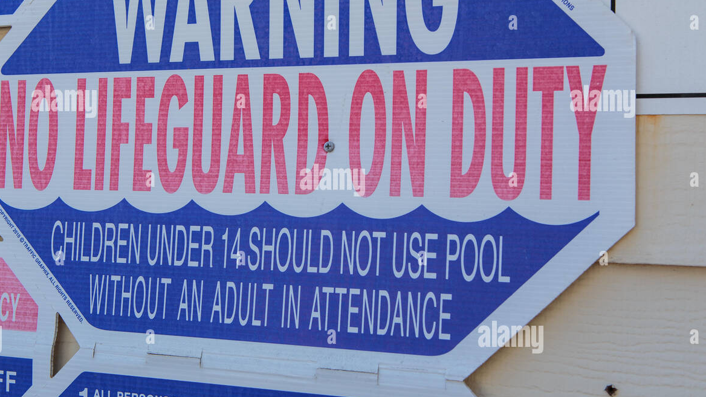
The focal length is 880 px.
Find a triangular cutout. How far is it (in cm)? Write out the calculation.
Position in the image: (62, 346)
Edge pixels: (52, 376), (64, 321)
Apparent size = √((64 - 52)² + (376 - 321)²) = 56 px
Actual size ≈ 4.9 cm
Depth = focal length · actual size / apparent size = 880 · 4.9 / 56 = 77.0 cm
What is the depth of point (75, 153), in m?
0.76
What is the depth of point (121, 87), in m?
0.75
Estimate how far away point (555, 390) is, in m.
0.67
